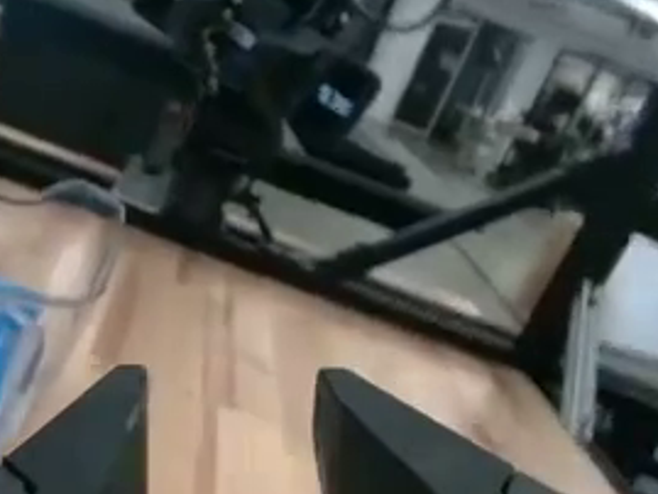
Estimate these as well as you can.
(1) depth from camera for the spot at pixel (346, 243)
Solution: Around 674 millimetres.
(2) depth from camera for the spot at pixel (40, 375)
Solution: Around 342 millimetres.
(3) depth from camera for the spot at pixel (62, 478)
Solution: Around 69 millimetres.
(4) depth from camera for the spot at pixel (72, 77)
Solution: Around 953 millimetres.
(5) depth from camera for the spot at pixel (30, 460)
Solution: Around 72 millimetres.
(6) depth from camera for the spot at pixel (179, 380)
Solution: Around 388 millimetres.
